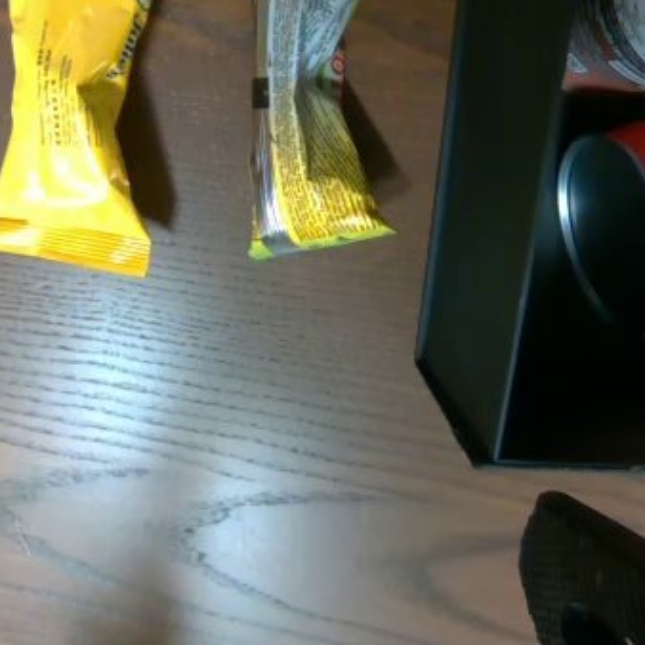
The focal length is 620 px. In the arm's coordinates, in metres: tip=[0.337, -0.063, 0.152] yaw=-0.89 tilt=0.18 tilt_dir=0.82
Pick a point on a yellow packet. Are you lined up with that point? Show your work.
Yellow packet: at (62, 216)
Where the gripper would land: (242, 277)
Error right in the picture: about -0.062 m
Error up in the picture: about 0.028 m
Picture right, in the arm's axes = (cos(yaw), sin(yaw)) = (cos(-0.89), sin(-0.89)) = (0.629, -0.777)
Picture up, in the arm's axes = (-sin(yaw), cos(yaw)) = (0.777, 0.629)
Move = error right * picture right + error up * picture up = -0.062 * (0.629, -0.777) + 0.028 * (0.777, 0.629) = (-0.017, 0.066) m
New position = tip + move = (0.337, -0.063) + (-0.017, 0.066) = (0.320, 0.003) m
Distance to move = sqrt((-0.017)^2 + 0.066^2) = 0.068 m
Lined up (within 0.02 m)? 0.068 >= 0.02, so no
